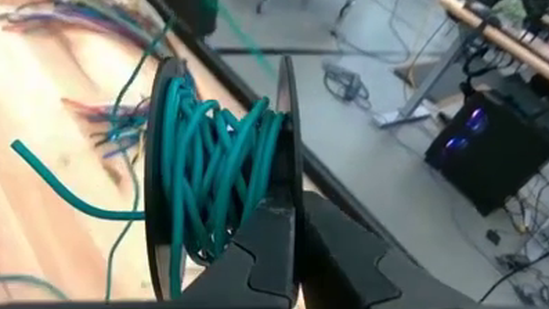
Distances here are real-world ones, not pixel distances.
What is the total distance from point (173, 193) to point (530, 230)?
2670 mm

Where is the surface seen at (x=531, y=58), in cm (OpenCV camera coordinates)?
(114.3, -42.7, 201.6)

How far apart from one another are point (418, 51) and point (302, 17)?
1.16 metres

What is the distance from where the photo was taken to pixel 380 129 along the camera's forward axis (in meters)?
2.56

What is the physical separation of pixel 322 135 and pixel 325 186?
1696 mm

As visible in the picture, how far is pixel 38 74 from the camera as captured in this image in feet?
1.49

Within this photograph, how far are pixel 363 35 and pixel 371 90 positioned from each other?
3.317 feet

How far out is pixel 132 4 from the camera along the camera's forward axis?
0.65 metres

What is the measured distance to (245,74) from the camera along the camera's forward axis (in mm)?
2308

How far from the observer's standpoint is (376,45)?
146.42 inches

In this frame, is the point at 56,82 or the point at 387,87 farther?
the point at 387,87

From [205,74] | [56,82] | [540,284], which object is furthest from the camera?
[540,284]

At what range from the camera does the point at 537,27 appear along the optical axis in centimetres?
219.9

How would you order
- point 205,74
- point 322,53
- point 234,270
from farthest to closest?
point 322,53 > point 205,74 > point 234,270

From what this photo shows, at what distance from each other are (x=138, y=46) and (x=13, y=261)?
0.35 meters

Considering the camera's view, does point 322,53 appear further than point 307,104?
Yes

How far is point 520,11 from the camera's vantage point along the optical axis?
7.129 ft

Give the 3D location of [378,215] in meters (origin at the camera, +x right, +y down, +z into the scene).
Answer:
(0.435, 0.254, 1.929)

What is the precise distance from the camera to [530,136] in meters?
2.20

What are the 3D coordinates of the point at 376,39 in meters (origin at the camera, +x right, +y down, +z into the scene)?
(0.869, -0.983, 3.814)

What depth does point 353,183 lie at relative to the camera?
2.02 meters

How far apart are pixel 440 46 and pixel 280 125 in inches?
164.15

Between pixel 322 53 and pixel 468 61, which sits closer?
pixel 468 61
